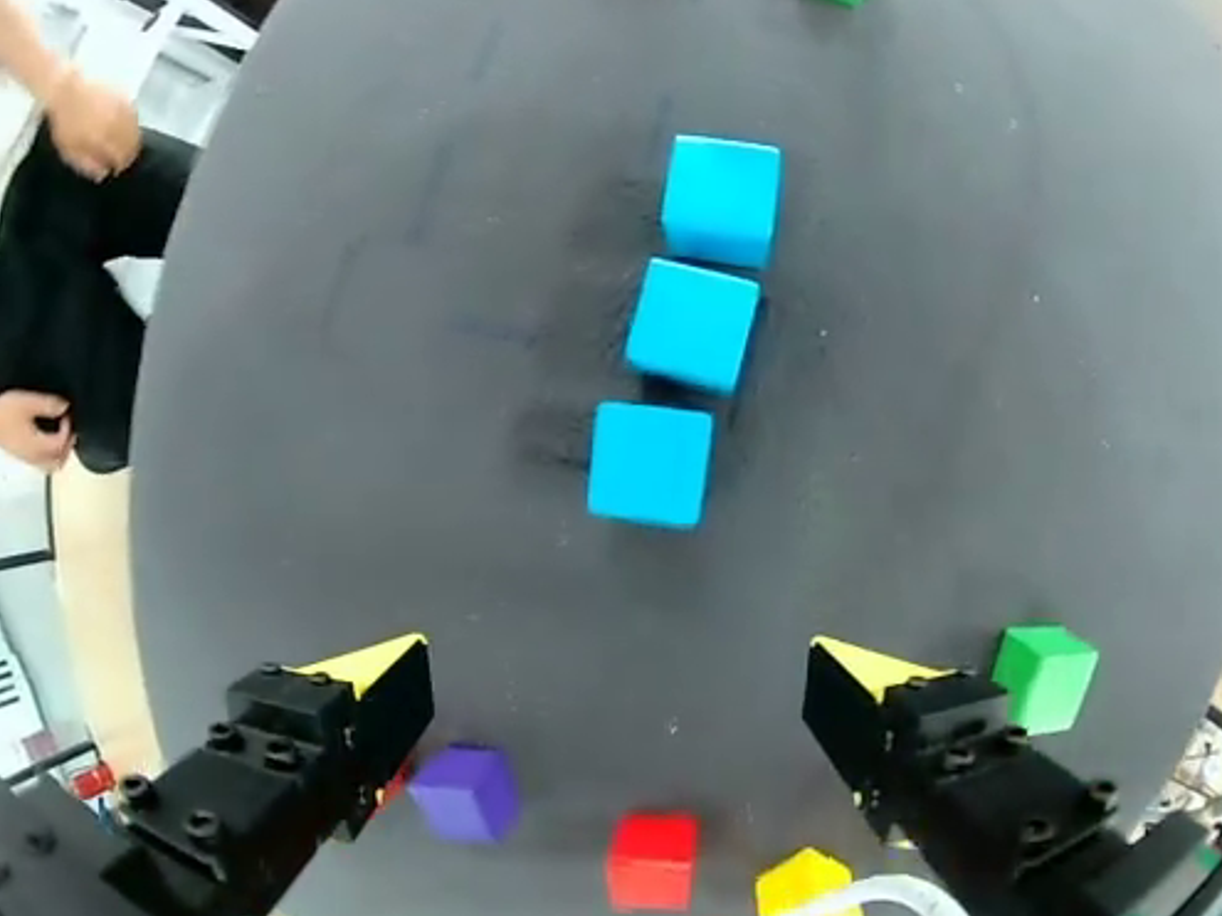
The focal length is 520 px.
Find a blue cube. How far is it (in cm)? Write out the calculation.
Location: (650, 450)
Edge pixels: (590, 458), (705, 472)
Size in pixels = sqrt((705 - 590)^2 + (472 - 458)^2) = 116 px
Physical size: about 3.1 cm
Distance = focal length * physical size / size in pixels = 520 * 3.1 / 116 = 13.9 cm
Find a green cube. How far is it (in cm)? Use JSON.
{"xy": [1033, 653], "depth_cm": 12.2}
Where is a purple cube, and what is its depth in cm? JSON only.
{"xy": [462, 788], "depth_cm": 15.8}
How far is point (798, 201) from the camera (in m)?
0.151
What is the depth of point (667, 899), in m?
0.144
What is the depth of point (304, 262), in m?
0.191
